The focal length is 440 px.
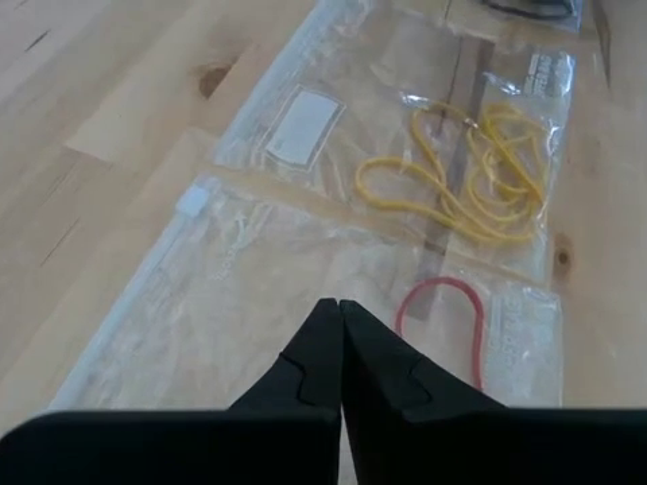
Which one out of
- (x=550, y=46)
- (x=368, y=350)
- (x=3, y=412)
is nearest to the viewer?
(x=368, y=350)

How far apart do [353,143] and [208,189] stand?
0.247 feet

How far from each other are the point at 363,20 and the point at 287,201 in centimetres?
14.8

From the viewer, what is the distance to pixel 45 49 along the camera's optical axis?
0.216m

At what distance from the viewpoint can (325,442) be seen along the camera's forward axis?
0.035 m

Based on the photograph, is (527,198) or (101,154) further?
(527,198)

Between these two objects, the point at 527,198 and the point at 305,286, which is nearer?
the point at 305,286

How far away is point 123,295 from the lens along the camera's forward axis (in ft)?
0.518

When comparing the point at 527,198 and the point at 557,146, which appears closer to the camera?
the point at 527,198

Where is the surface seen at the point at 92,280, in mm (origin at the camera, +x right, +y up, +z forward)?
(-87, -14, 158)

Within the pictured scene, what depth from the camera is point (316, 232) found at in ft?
0.612

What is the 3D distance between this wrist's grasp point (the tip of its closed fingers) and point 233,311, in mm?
65

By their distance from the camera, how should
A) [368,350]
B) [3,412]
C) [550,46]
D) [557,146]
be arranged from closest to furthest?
1. [368,350]
2. [3,412]
3. [557,146]
4. [550,46]

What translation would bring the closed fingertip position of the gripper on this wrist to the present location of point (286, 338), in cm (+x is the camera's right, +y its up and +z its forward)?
(-1.7, -1.6, 5.1)

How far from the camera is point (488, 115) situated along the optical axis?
0.244 metres

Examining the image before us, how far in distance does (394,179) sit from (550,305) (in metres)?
0.086

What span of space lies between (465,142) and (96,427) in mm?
226

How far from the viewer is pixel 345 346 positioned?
0.272 feet

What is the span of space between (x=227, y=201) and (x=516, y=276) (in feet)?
0.423

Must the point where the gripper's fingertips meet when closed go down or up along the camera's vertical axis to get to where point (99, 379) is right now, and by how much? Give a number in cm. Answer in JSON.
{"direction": "down", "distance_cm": 2.6}

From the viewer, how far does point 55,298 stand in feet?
0.501

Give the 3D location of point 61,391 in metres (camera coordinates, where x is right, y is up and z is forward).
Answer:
(-0.087, -0.049, 0.138)

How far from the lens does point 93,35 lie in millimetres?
227

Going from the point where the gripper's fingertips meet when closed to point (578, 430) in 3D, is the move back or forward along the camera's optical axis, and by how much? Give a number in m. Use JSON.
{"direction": "back", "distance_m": 0.073}

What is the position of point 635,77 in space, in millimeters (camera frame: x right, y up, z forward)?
(195, 103, 284)

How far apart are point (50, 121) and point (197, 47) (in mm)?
87

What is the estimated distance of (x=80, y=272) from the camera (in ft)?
0.522
